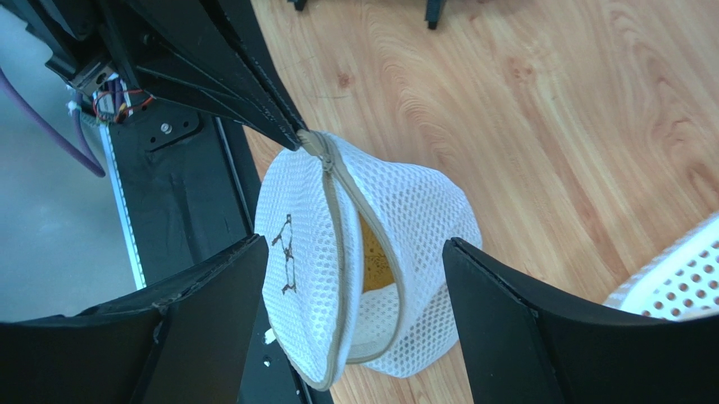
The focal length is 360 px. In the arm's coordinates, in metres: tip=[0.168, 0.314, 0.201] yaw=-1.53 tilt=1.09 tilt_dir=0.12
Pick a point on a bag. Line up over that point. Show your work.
Bag: at (358, 217)
Where the gripper would land: (362, 247)
Error right in the image ≈ -0.002 m
Error up in the image ≈ 0.015 m
Image right, in the arm's axes = (cos(yaw), sin(yaw)) = (cos(-1.53), sin(-1.53)) = (0.041, -0.999)
Image up, in the arm's axes = (-sin(yaw), cos(yaw)) = (0.999, 0.041)
Move = error right × image right + error up × image up = -0.002 × (0.041, -0.999) + 0.015 × (0.999, 0.041) = (0.015, 0.003) m
Goal = tip + move = (0.168, 0.314) + (0.015, 0.003) = (0.183, 0.317) m
Distance to move = √(0.015² + 0.003²) = 0.015 m
Lined up already (within 0.02 m)? 0.015 < 0.02, so yes
